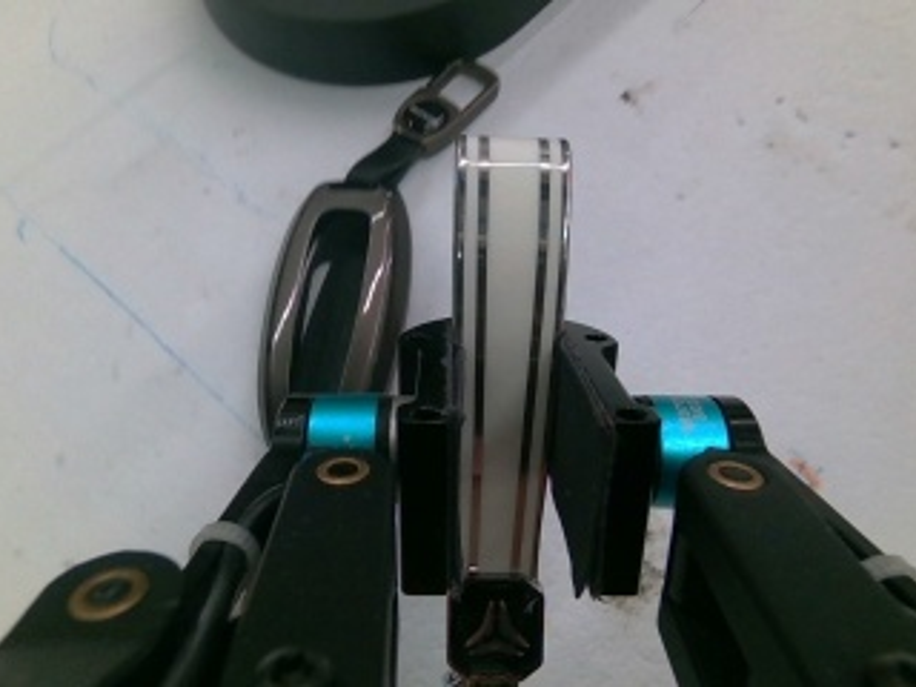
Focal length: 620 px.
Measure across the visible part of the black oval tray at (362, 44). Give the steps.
Actual size ≈ 10.3 cm
Opposite edges: (230, 42), (505, 42)
Apparent size = 505 - 230 = 275 px
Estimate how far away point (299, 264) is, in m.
0.19
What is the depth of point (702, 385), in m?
0.18
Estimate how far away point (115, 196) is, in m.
0.22
